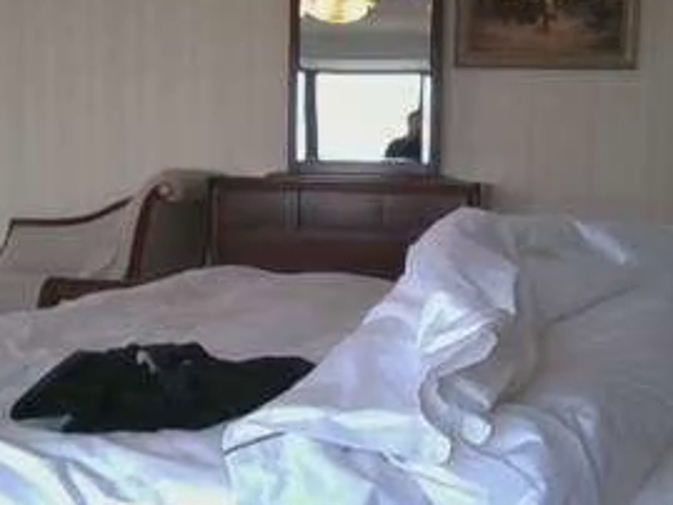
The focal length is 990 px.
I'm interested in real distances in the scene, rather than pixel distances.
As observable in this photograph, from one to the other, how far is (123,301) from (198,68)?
9.565 feet

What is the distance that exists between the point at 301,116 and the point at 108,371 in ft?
11.445

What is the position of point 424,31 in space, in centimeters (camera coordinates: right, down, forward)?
(39.4, -97.0, 443.8)

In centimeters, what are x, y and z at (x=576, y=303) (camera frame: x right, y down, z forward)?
(31.1, 6.7, 125.8)

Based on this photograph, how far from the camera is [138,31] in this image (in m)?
4.767

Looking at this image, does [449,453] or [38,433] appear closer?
[449,453]

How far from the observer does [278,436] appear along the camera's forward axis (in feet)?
2.737

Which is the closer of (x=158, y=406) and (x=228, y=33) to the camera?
(x=158, y=406)

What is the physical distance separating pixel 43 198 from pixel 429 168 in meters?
1.898

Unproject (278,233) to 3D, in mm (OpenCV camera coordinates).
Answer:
(-235, -72, 4200)

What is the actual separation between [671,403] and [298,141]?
355.4 centimetres

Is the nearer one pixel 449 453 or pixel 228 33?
pixel 449 453

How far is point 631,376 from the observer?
1.091 m

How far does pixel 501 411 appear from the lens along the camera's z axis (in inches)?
35.27

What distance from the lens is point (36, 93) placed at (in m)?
4.902

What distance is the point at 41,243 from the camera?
4816 mm

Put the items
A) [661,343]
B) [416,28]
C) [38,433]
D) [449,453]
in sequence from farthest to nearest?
[416,28] > [661,343] > [38,433] > [449,453]

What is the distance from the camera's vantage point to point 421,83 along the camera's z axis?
4.459 metres

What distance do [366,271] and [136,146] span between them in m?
1.399

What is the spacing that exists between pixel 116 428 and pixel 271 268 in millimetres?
3120

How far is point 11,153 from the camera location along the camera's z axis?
495.3 cm

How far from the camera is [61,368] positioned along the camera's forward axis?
1146 millimetres

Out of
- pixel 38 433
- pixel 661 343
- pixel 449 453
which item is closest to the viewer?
pixel 449 453
